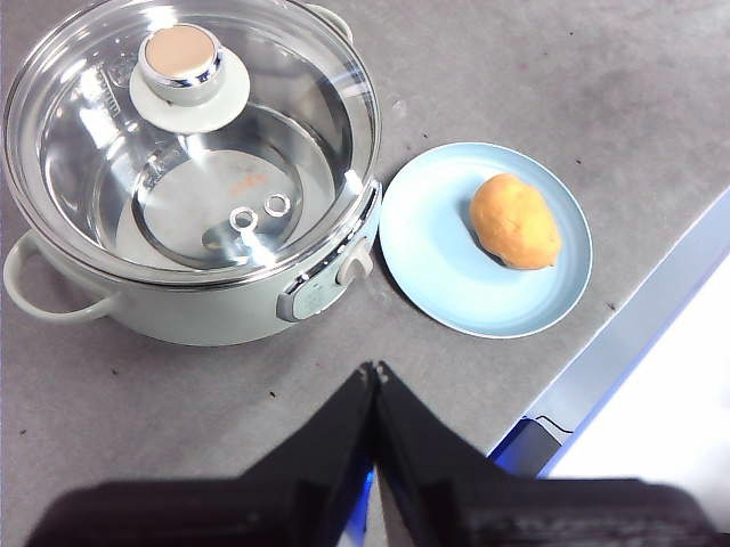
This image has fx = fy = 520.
What does the plate seen at (475, 295) measure across? [cm] A rough figure will do. Digits only.
20
What's the distance from my viewpoint to the plate seen at (475, 295)? [cm] A rough figure will do. Digits only.
46
What is the depth value of the lid seen at (236, 150)? [cm] A rough figure will do. Digits only.
45
